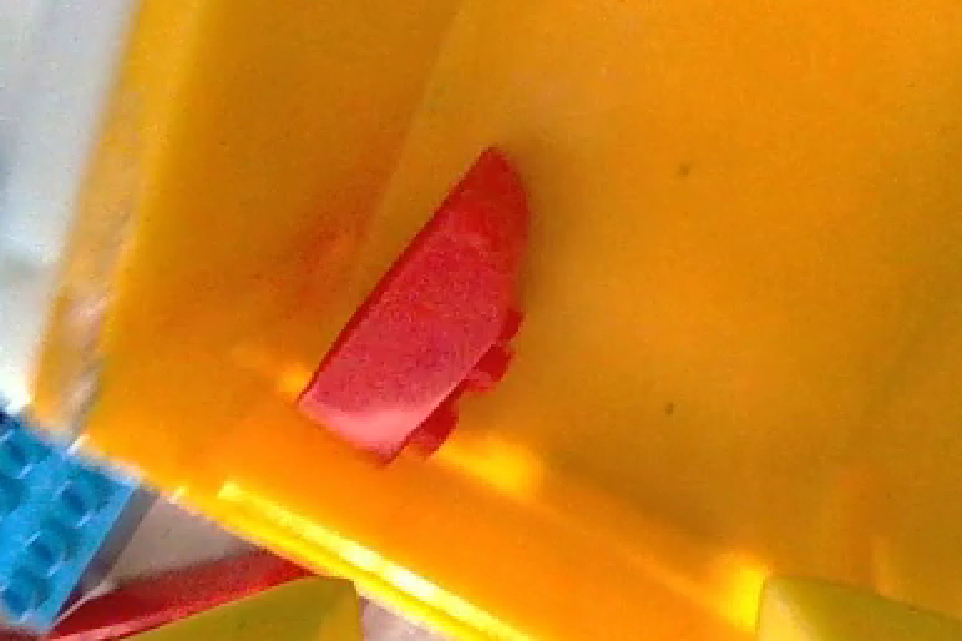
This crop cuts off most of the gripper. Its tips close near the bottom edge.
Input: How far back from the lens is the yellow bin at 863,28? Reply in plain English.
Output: Around 160 millimetres.
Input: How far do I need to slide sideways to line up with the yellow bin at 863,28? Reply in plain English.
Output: Approximately 51 millimetres to the right.
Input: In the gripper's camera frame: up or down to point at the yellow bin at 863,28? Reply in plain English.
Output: Up from the camera's view.
